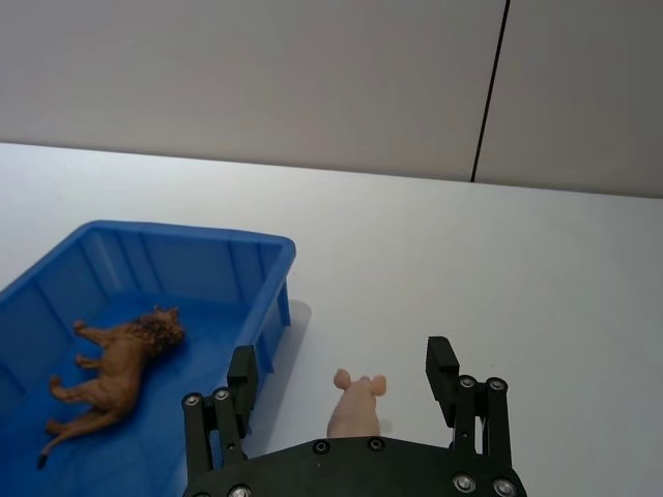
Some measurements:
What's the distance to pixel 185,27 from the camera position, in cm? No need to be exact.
Roughly 48 centimeters.
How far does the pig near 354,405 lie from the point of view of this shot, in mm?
The camera is 222 millimeters from the pig near 354,405.
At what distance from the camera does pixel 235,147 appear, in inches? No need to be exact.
Around 22 inches.
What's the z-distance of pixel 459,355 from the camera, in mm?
I'd estimate 306 millimeters.
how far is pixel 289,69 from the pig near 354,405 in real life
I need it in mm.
It comes to 405 millimeters.
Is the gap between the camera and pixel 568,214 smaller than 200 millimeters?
nope
